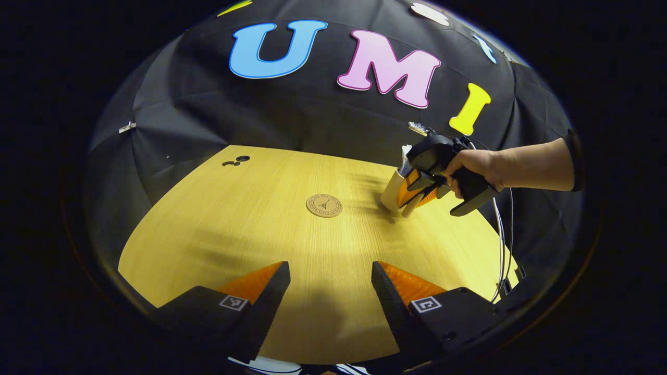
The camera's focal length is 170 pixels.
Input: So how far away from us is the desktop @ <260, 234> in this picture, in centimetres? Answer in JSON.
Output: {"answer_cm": 30.2}
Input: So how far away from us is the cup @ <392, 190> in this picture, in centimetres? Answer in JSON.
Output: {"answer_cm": 40.3}
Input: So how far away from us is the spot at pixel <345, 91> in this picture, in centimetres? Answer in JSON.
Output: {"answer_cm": 47.5}
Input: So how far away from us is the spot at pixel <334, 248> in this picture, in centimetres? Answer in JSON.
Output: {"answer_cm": 30.8}
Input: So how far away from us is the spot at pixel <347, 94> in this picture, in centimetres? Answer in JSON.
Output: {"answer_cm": 48.0}
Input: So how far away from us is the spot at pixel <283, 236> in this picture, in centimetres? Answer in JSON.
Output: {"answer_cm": 30.9}
